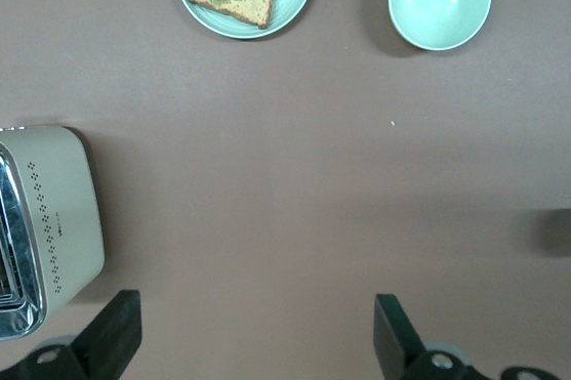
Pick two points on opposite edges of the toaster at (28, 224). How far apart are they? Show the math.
Actual span ~ 26.2 cm
Opposite edges: (28, 126), (28, 334)
Span in the image = 334 - 126 = 208 px
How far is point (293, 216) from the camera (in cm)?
62.4
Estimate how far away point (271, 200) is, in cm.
62.0
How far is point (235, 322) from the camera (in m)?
0.653
